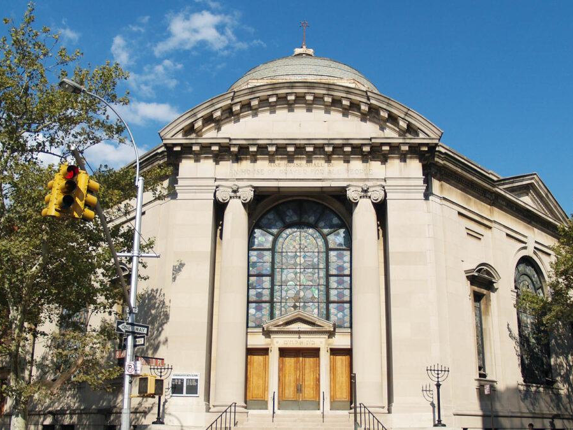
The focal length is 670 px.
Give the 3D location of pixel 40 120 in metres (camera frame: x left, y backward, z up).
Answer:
(8.42, -22.93, 3.23)

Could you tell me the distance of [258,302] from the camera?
27.3 m

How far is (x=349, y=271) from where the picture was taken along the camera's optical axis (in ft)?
90.8

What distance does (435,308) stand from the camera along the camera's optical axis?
25701 millimetres

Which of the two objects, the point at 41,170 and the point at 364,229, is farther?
the point at 364,229

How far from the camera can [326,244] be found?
1105 inches

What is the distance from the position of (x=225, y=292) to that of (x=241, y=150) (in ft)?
19.1

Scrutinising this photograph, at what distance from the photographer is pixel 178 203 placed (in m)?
26.9

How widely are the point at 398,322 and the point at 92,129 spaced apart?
43.8 ft

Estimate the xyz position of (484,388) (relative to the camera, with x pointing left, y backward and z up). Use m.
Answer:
(-8.01, -26.98, -7.01)

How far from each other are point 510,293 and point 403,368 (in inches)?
376

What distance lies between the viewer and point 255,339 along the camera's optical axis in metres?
26.6

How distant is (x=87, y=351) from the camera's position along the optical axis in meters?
24.5

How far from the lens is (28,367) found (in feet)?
105

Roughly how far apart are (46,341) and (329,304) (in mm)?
13795

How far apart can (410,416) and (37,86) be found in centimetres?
1751

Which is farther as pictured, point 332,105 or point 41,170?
point 332,105

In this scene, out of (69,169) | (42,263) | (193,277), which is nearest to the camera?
(69,169)

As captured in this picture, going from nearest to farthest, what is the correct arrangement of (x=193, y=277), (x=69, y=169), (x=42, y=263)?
(x=69, y=169), (x=42, y=263), (x=193, y=277)

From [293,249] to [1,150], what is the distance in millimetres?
11848

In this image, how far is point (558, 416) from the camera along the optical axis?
31344mm

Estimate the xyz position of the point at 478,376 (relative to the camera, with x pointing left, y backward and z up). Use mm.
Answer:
(-7942, -27557, -6664)

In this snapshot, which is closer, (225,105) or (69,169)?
(69,169)
